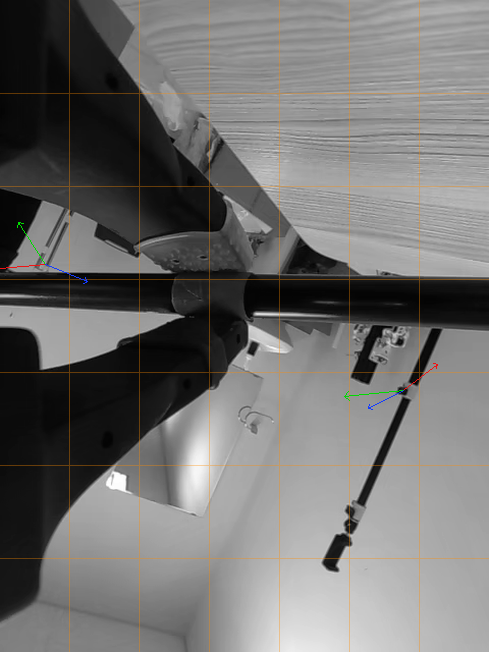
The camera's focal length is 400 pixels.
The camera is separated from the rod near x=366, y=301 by 0.10 meters.
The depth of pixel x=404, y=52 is 0.18 meters.
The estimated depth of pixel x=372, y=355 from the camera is 1.61 meters.
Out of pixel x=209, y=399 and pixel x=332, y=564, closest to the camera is pixel x=332, y=564.
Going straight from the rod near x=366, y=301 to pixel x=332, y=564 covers 0.91 meters.
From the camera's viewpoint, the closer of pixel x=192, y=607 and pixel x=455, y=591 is pixel x=455, y=591.
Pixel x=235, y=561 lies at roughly 2.21 meters from the camera.
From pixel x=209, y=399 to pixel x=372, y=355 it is 1.11 meters.
